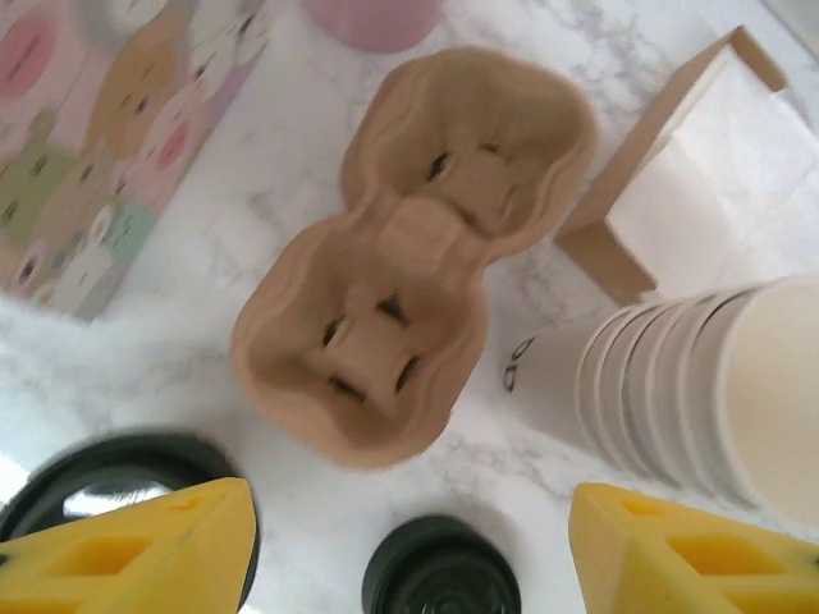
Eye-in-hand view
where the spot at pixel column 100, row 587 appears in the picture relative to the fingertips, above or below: below
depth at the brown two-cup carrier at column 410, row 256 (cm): 23
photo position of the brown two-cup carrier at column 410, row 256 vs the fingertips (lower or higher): higher
